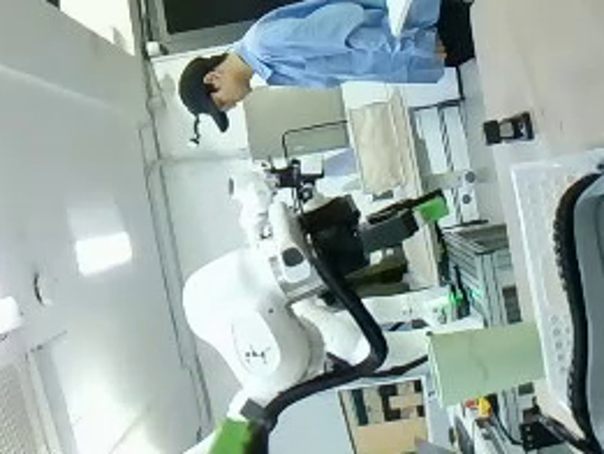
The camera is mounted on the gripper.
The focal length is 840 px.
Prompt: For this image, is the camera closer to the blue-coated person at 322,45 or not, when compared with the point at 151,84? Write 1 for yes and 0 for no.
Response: 1

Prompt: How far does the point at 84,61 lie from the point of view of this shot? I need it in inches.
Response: Its depth is about 167.3 inches.

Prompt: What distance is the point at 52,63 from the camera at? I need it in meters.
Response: 3.827 meters.

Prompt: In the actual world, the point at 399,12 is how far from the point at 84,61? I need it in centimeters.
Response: It's about 272.9 centimeters.

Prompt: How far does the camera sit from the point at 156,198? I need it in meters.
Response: I'd say 5.134 meters.

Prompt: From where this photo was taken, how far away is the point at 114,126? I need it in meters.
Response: I'd say 4.632 meters.

